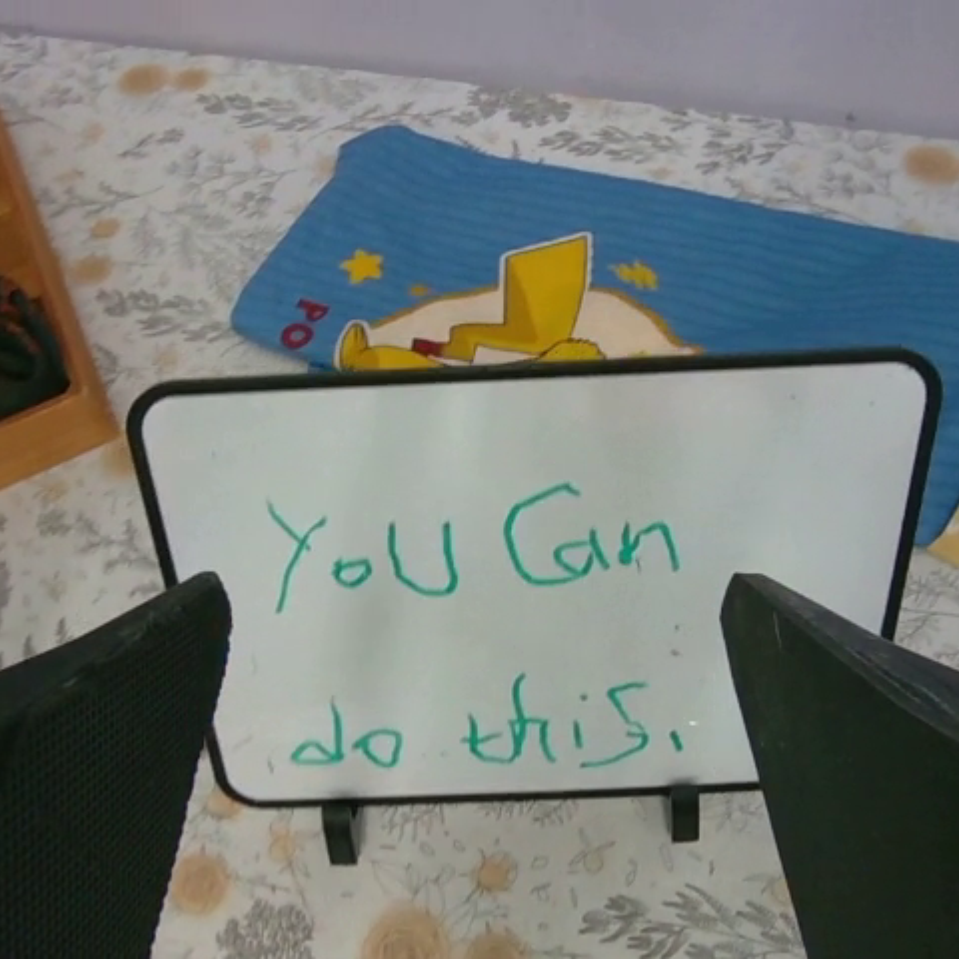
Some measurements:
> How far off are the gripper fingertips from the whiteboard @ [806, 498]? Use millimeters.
The gap is 218 mm.
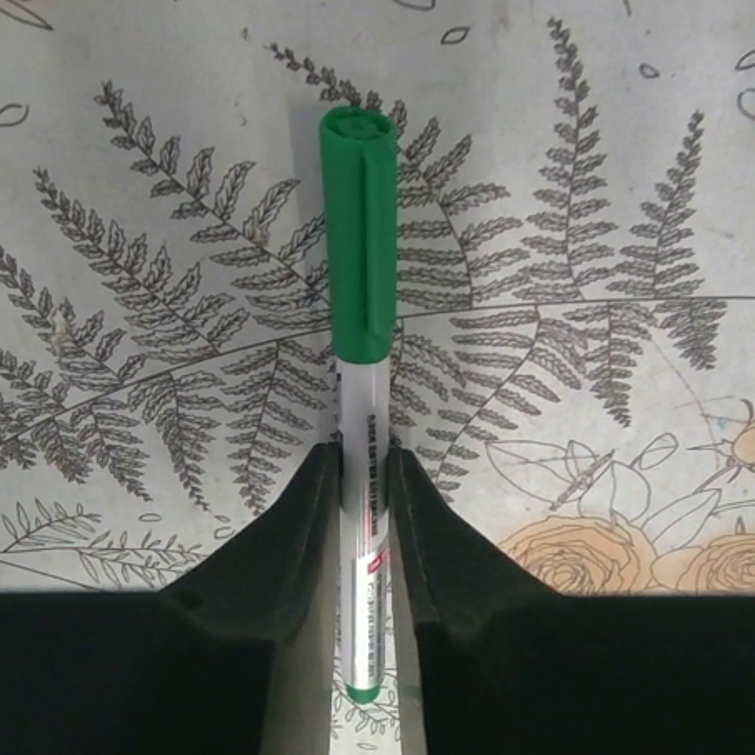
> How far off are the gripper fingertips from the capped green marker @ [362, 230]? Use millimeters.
The gap is 52 mm.
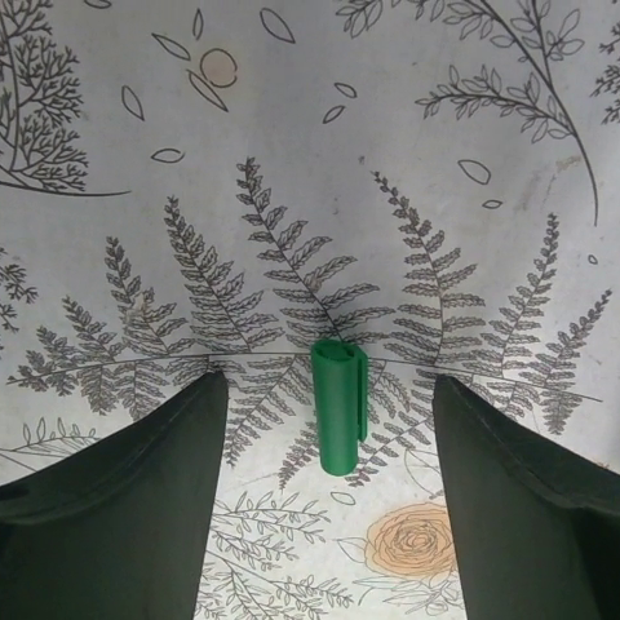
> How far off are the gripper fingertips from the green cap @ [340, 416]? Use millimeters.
The gap is 9 mm.
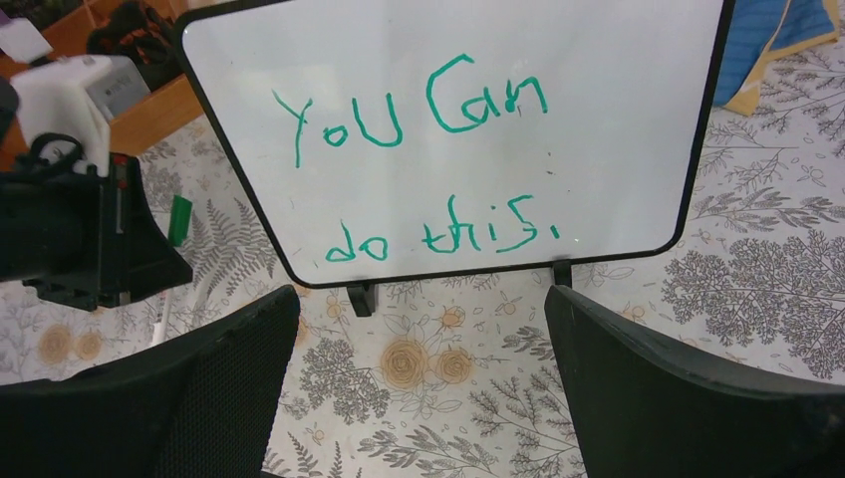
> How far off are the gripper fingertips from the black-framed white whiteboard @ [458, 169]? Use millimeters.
The gap is 148 mm.
